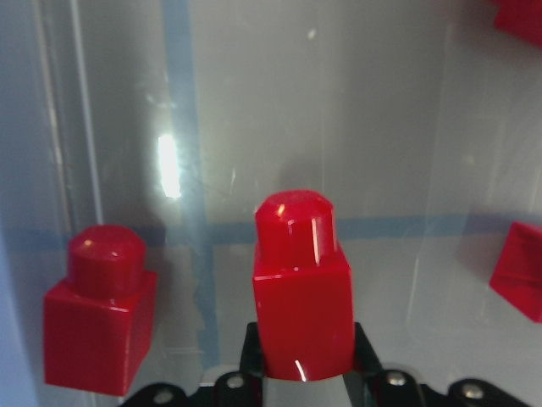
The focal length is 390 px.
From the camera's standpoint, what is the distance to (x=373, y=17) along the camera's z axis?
145mm

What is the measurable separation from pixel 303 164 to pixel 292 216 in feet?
0.149

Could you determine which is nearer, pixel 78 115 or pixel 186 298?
pixel 78 115

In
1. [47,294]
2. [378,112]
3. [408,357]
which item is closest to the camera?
[47,294]

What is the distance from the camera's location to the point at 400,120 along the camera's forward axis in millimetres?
156

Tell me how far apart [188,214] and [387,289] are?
94 millimetres

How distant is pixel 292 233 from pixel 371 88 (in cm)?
7.1

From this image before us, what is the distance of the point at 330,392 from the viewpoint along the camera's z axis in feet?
0.624

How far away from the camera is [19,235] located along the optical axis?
0.435 feet

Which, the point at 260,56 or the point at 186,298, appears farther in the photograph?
the point at 186,298

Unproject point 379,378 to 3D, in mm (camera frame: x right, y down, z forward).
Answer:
(31, 50, 113)

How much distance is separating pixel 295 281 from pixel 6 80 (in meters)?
0.113

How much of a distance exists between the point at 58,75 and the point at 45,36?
0.014 metres

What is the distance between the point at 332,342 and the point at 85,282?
0.085 meters

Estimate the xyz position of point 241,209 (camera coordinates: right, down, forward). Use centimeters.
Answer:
(-1.3, 0.2, 16.3)

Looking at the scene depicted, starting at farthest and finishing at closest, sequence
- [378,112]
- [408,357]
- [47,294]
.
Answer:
1. [408,357]
2. [378,112]
3. [47,294]

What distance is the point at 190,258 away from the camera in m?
0.167

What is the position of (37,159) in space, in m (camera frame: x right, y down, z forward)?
(-0.085, -0.016, 0.142)

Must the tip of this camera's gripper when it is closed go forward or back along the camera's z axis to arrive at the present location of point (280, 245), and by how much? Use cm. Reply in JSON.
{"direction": "back", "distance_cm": 4.1}

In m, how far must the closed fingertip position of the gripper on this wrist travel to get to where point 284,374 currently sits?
0.036

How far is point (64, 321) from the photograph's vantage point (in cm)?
13.4

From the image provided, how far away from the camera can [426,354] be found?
0.186 metres

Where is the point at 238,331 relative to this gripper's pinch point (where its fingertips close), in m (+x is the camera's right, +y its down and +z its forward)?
(-0.028, 0.000, 0.018)

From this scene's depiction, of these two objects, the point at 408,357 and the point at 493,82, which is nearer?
the point at 493,82

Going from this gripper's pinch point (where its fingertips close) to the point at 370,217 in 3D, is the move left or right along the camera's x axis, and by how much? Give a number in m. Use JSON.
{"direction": "right", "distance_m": 0.029}

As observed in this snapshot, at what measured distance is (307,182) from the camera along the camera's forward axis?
6.36 inches

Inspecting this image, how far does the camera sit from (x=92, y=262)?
0.134 metres
